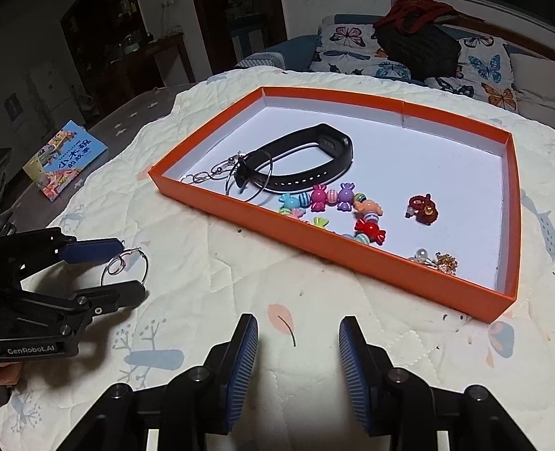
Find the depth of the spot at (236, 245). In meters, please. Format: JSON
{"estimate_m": 0.194}
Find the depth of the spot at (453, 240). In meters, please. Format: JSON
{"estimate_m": 0.154}
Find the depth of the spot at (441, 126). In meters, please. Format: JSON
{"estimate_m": 0.226}
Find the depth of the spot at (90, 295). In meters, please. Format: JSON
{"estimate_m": 0.139}
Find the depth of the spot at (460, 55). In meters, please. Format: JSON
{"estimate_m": 1.021}
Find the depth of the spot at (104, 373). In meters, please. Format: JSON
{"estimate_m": 0.135}
